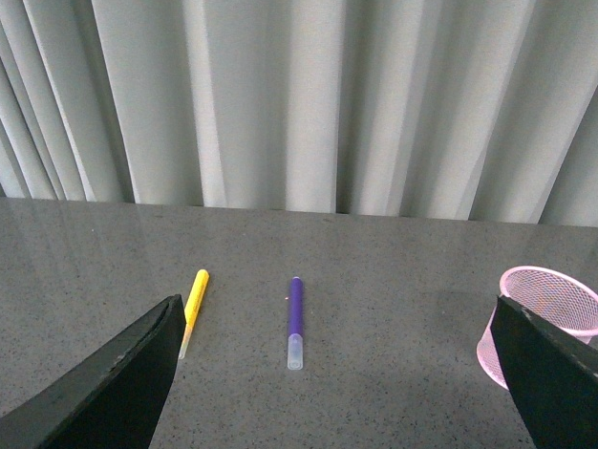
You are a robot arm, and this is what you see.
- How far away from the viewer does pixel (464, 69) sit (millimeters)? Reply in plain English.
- The range from the camera to pixel (464, 69) is 563 mm.
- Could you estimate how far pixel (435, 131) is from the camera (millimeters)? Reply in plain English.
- The depth of pixel (435, 131) is 635 mm.
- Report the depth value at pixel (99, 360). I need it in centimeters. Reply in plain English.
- The distance between the lens and pixel (99, 360) is 7.2 cm.
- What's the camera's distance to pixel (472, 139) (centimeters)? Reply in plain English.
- The camera is separated from pixel (472, 139) by 59.4 cm.
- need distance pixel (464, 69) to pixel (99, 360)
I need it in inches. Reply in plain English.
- The distance separating pixel (464, 69) and pixel (99, 360) is roughly 24.4 in.
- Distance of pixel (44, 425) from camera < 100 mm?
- yes
